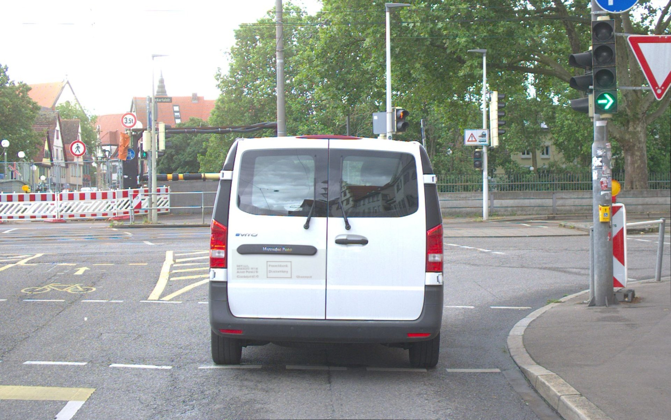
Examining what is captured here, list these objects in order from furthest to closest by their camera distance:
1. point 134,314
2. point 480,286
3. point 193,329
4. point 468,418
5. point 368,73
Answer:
1. point 368,73
2. point 480,286
3. point 134,314
4. point 193,329
5. point 468,418

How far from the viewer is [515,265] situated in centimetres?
2074

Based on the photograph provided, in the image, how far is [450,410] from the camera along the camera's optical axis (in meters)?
8.16

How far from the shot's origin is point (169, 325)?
12302 mm

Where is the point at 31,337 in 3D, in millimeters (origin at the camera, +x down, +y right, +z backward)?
(1217, -2803, -11117)

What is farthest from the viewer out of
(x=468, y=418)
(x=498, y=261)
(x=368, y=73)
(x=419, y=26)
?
(x=368, y=73)

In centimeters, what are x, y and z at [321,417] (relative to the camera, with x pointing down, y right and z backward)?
(136, -8, -778)

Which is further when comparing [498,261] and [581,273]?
[498,261]

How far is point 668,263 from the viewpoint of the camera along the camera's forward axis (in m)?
20.9

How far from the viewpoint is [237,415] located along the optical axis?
313 inches

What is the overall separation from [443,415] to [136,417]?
204cm

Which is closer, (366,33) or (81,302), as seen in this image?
(81,302)

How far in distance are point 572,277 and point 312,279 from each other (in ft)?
35.6

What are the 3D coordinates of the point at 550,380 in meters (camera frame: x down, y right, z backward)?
(1.27, 1.60, -8.79)

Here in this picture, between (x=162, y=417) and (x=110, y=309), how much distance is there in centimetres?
610

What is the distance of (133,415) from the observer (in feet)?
25.5

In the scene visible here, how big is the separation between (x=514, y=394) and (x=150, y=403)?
2636mm

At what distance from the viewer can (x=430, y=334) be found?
28.6 feet

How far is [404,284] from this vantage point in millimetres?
8803

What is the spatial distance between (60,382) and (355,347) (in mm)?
2194

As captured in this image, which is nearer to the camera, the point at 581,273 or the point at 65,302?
the point at 65,302

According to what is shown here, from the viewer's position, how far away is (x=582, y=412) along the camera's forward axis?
7640 mm

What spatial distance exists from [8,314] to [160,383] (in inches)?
183
